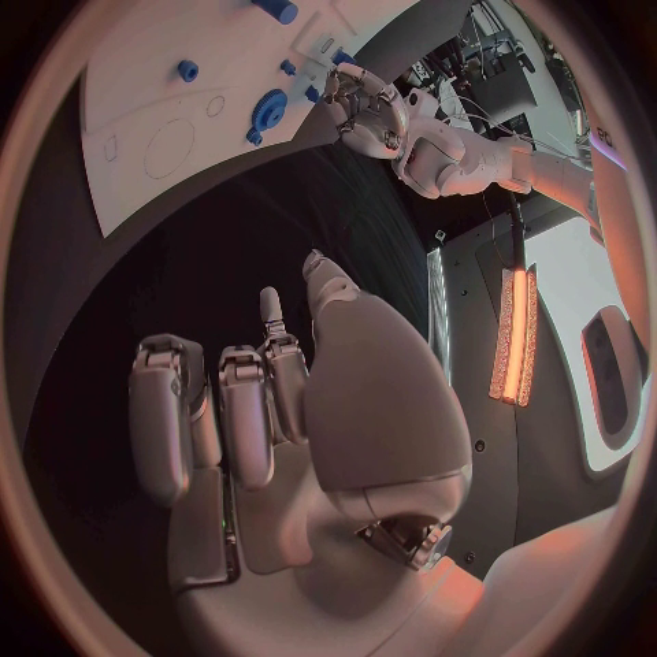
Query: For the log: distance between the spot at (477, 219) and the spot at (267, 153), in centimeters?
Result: 329 cm
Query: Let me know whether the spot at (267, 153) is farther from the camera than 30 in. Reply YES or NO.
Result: NO
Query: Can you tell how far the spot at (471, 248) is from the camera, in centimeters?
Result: 209 cm
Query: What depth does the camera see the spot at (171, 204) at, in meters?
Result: 0.21 m
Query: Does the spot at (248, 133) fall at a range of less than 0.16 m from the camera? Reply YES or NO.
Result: NO
